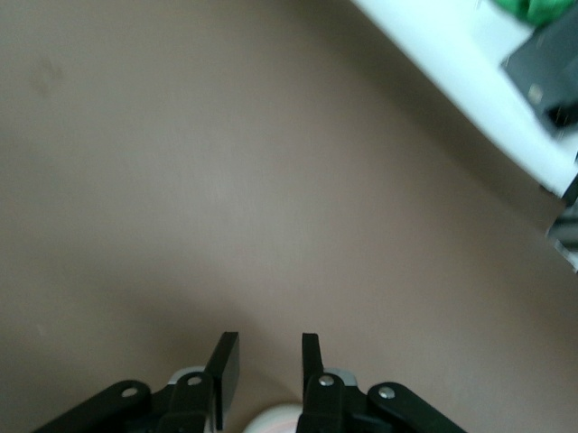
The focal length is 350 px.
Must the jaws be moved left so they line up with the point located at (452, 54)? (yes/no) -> no
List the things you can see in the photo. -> A black two-fingered gripper, a plain brownish surface, a rounded white object at the bottom edge, and a white surface with a dark grey object and something green on it.
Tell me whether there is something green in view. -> Yes, there is something green in the top right corner.
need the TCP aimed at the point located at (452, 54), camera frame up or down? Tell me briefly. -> Up, toward the point located at (452, 54).
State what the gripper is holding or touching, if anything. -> Nothing visible between the fingertips
